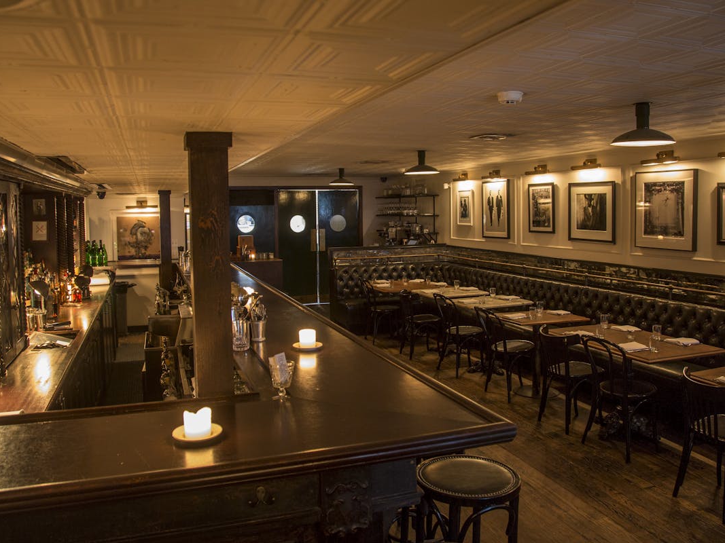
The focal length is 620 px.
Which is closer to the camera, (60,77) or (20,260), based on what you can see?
(60,77)

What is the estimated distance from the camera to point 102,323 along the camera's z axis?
24.3ft

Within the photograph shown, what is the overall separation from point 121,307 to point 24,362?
6820 mm

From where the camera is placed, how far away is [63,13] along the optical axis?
118 cm

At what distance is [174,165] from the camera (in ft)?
16.8

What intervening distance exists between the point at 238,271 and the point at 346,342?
5.15m

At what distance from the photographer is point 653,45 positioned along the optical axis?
269 cm

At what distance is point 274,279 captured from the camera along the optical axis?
11.4 meters

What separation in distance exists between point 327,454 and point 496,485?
1.12 metres

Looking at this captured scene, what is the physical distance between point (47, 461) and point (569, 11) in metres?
2.28

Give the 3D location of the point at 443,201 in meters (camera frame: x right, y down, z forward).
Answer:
(1.61, -1.39, 12.28)

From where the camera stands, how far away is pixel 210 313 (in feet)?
9.18

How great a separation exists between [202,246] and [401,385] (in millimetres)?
1079

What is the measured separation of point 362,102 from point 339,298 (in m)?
8.76

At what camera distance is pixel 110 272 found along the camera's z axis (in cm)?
1011

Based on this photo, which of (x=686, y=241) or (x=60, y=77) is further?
(x=686, y=241)

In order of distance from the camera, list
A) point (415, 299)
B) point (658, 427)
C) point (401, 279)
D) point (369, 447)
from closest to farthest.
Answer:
point (369, 447), point (658, 427), point (415, 299), point (401, 279)

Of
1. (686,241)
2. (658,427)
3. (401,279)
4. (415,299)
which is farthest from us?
(401,279)

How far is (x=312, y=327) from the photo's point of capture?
4.22 meters

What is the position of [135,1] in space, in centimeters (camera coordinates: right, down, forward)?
(-43, -51, 116)

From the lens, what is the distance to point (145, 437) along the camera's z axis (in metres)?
2.11

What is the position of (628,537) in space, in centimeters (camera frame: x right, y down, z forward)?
(160, 160, 372)

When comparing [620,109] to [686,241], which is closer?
[620,109]
